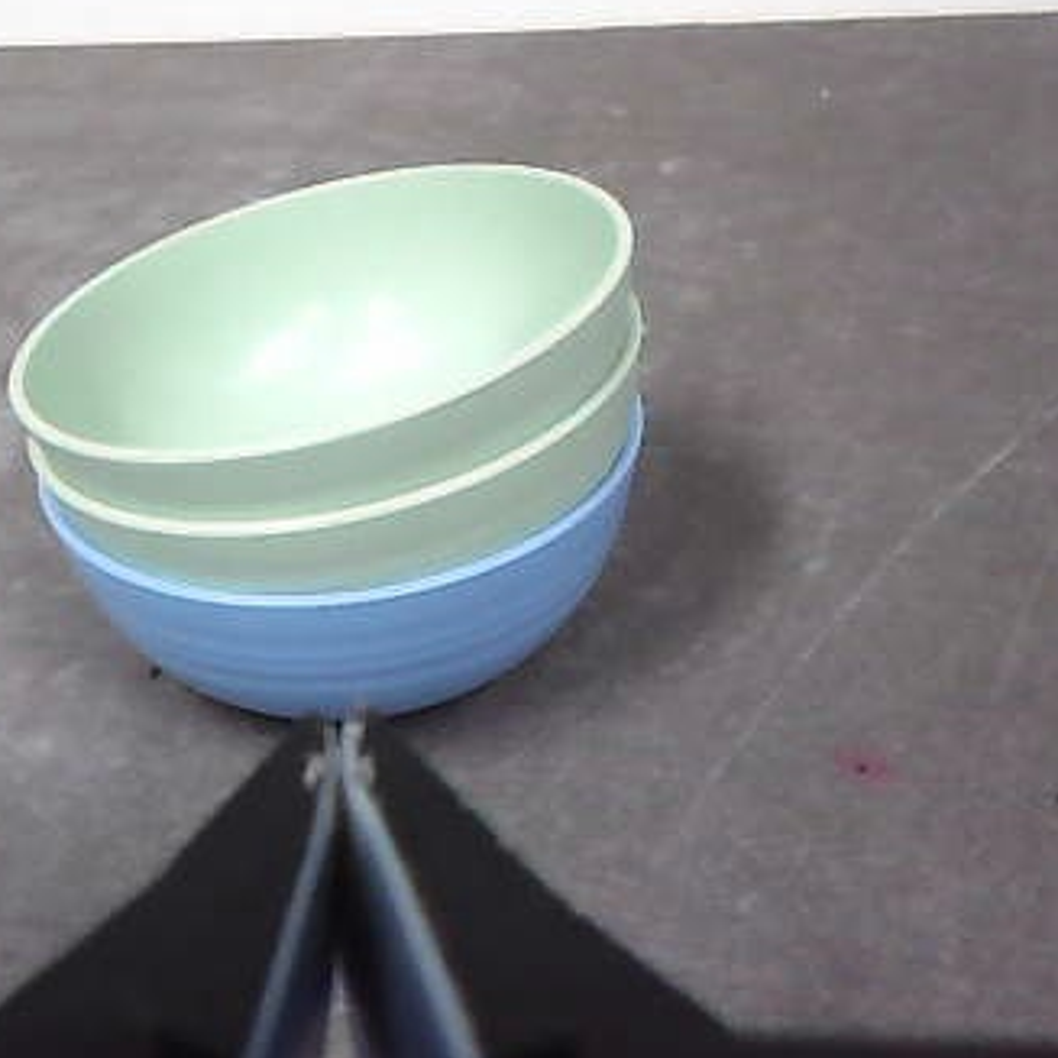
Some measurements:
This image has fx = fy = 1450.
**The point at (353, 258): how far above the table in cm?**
6.9cm.

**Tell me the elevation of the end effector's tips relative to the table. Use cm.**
12.6cm.

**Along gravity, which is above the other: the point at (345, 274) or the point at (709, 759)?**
The point at (345, 274).

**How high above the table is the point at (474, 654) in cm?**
2.9cm.

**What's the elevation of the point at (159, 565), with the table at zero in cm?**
5.7cm.

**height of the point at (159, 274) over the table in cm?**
7.4cm.

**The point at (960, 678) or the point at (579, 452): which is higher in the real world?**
The point at (579, 452).

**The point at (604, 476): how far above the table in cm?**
5.5cm.

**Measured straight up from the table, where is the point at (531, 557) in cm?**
5.0cm.

